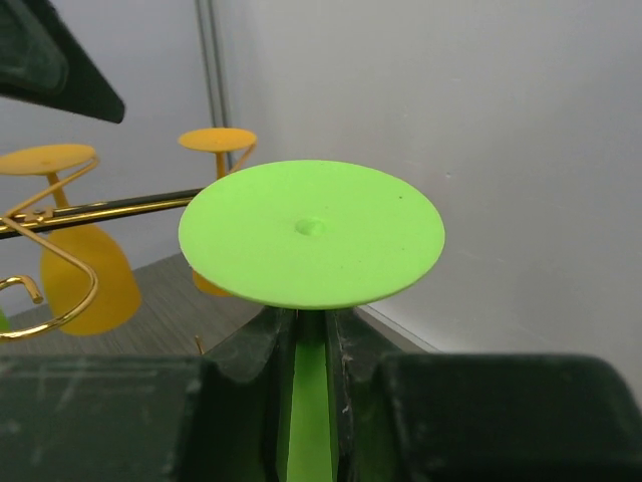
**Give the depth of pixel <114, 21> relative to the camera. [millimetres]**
601 millimeters.

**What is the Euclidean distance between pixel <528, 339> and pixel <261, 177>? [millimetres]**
416 millimeters.

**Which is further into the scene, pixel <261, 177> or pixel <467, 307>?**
Pixel <467, 307>.

